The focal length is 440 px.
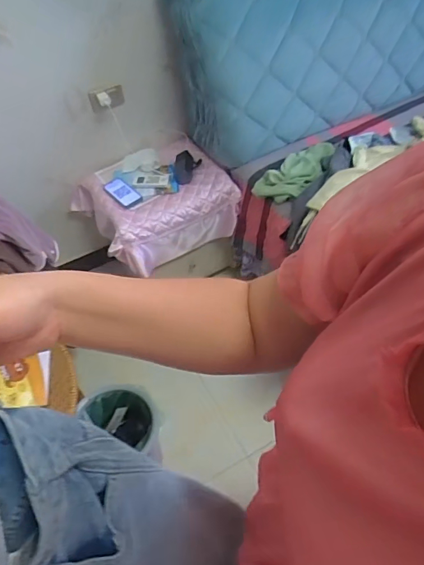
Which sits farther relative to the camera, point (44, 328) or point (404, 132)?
point (404, 132)

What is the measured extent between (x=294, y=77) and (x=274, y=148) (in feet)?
0.741

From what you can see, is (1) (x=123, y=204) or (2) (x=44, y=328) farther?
(1) (x=123, y=204)

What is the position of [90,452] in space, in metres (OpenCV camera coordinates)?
(-0.107, 0.150, 0.385)

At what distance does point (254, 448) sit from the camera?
1.367m

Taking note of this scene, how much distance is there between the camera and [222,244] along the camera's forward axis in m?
1.640

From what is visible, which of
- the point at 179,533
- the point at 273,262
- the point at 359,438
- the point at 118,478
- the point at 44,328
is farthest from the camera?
the point at 273,262

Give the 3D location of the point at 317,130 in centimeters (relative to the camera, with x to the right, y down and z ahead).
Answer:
(37.1, -53.5, 154.2)

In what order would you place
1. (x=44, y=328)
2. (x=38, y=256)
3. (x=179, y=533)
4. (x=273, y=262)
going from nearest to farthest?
(x=44, y=328)
(x=179, y=533)
(x=38, y=256)
(x=273, y=262)

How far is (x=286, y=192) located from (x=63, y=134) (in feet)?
2.580

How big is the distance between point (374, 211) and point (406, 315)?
75mm

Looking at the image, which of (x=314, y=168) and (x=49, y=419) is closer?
(x=49, y=419)

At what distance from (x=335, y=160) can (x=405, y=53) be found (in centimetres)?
52.6

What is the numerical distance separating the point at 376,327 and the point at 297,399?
0.272 ft

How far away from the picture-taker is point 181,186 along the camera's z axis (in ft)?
5.100

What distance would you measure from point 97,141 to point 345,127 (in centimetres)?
90.6

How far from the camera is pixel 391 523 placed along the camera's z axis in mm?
226

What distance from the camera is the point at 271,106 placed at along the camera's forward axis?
1.409 metres

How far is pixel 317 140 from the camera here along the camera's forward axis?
155.1 cm

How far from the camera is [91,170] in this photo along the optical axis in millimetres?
1656

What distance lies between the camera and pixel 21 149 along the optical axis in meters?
1.490

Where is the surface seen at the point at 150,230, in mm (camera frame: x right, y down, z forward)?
(-210, -179, 1493)

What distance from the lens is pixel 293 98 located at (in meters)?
1.427
